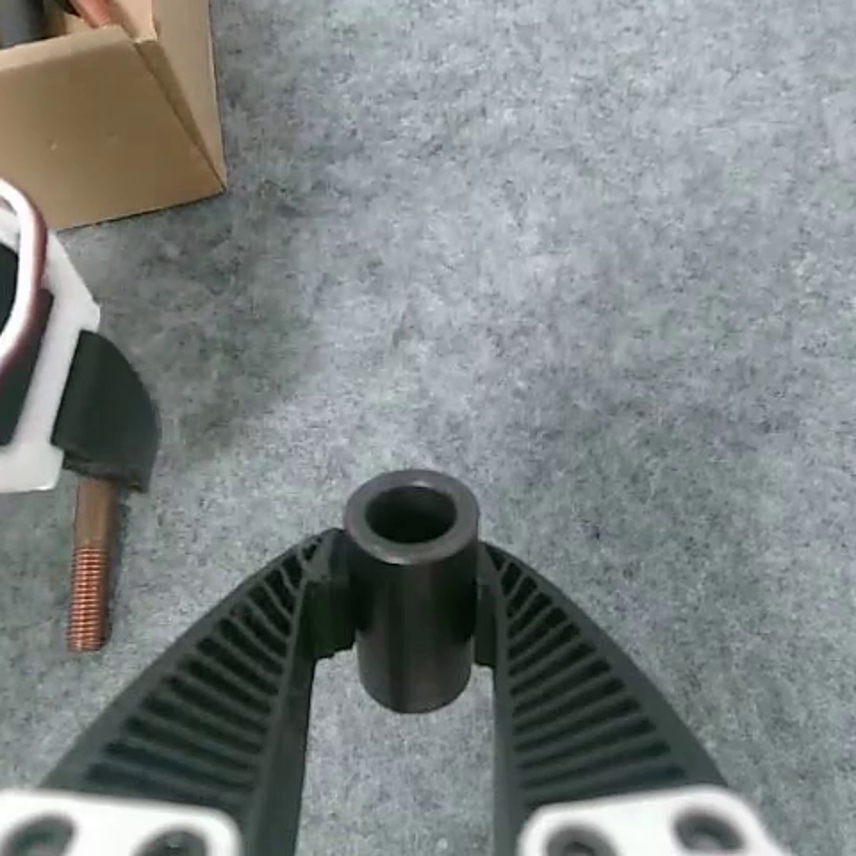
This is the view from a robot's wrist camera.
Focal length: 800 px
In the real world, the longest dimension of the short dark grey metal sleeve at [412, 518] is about 1.5 in.
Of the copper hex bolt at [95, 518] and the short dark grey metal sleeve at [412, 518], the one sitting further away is the copper hex bolt.
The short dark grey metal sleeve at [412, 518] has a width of 0.7 in.
